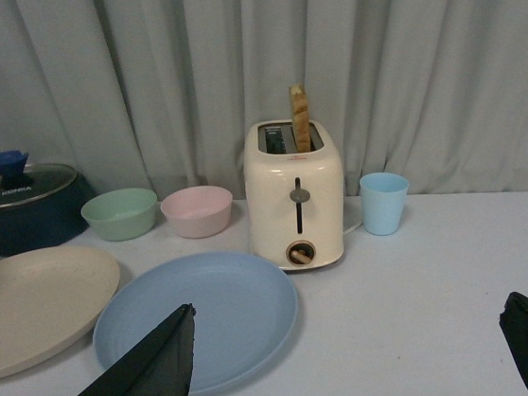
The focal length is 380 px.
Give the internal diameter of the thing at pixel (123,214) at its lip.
10.3 centimeters
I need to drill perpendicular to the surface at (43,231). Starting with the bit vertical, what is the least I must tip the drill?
84 degrees
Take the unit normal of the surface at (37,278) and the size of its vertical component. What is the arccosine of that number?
2 degrees
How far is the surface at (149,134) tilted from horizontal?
86 degrees
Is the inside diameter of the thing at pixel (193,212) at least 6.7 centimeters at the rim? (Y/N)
Y
